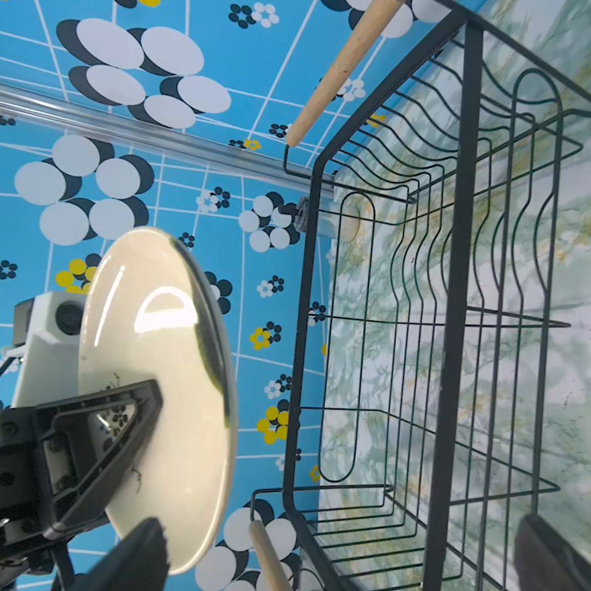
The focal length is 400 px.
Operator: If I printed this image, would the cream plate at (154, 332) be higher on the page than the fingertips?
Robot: yes
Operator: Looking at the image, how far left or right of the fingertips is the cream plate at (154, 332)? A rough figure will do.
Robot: left: 4 inches
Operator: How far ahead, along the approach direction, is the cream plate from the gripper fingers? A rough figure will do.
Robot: roughly 5 inches
